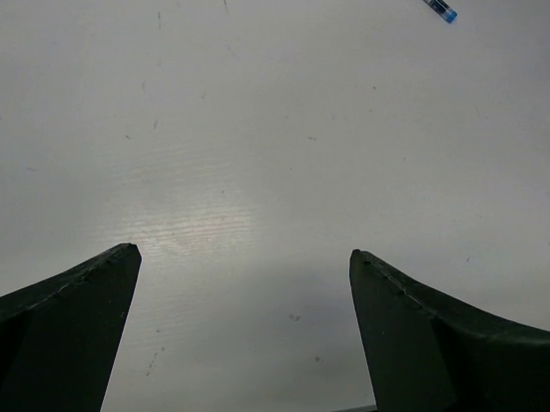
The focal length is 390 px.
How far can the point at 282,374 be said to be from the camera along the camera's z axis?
326 millimetres

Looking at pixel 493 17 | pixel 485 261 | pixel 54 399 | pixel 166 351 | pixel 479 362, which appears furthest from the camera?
pixel 493 17

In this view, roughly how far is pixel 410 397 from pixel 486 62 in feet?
1.237

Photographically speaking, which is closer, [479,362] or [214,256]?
[479,362]

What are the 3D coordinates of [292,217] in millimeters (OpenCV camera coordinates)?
(15, 11, 345)

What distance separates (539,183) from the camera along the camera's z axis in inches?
14.38

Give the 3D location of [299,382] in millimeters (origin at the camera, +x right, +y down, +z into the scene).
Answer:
(21, 148, 326)

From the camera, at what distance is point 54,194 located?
0.332 metres

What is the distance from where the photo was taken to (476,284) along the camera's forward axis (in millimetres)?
349

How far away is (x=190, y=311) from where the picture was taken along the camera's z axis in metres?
0.327

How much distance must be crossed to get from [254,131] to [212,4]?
0.129 m

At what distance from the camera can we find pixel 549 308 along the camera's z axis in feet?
1.150

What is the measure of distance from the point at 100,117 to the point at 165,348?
21.1cm

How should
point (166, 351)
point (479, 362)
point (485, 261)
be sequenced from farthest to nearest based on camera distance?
point (485, 261)
point (166, 351)
point (479, 362)

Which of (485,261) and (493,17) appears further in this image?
(493,17)

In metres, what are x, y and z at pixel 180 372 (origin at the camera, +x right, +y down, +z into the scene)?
(-0.079, 0.139, 0.320)

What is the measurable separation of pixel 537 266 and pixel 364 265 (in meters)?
0.305

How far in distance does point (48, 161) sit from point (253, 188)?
0.598 ft

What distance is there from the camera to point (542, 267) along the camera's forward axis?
35.5cm

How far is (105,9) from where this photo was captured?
1.175 ft

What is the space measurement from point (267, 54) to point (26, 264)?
28.2 cm

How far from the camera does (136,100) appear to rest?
1.143ft

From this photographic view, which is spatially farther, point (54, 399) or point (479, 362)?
point (54, 399)
